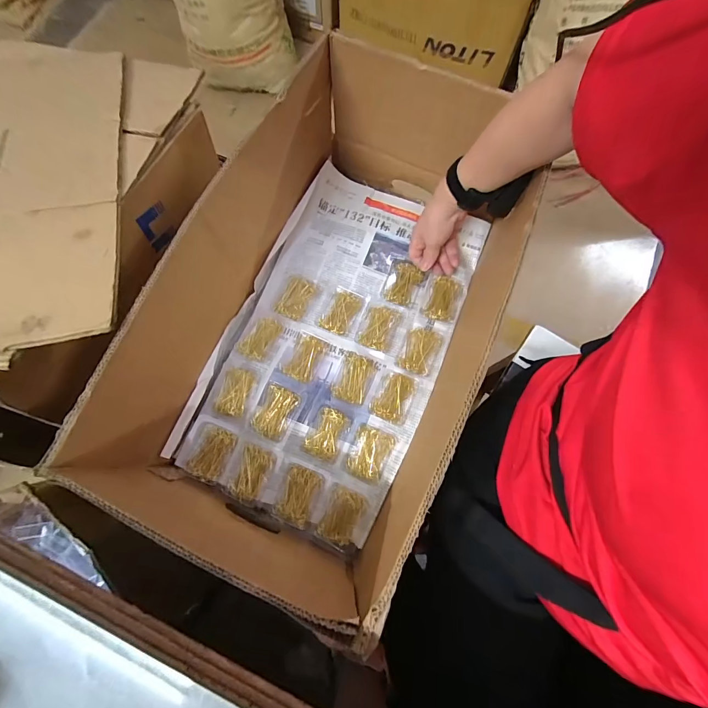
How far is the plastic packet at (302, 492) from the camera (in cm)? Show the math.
Opposite edges: (309, 468), (288, 524)
Actual size ≈ 8.3 cm
Apparent size = √((309 - 288)² + (524 - 468)²) = 60 px
Focal length ≈ 350 px
Distance from the camera = focal length · actual size / apparent size = 350 · 8.3 / 60 = 48.4 cm
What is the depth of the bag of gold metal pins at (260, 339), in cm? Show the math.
Opposite edges: (276, 319), (247, 358)
Actual size ≈ 7.5 cm
Apparent size = √((276 - 247)² + (358 - 319)²) = 49 px
Distance from the camera = focal length · actual size / apparent size = 350 · 7.5 / 49 = 53.6 cm
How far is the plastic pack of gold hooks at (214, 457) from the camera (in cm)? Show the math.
Opposite edges: (224, 429), (199, 479)
Actual size ≈ 8.1 cm
Apparent size = √((224 - 199)² + (479 - 429)²) = 56 px
Distance from the camera = focal length · actual size / apparent size = 350 · 8.1 / 56 = 50.6 cm
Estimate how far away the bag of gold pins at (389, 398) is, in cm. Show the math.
Opposite edges: (403, 374), (383, 420)
Actual size ≈ 7.5 cm
Apparent size = √((403 - 383)² + (420 - 374)²) = 50 px
Distance from the camera = focal length · actual size / apparent size = 350 · 7.5 / 50 = 52.5 cm
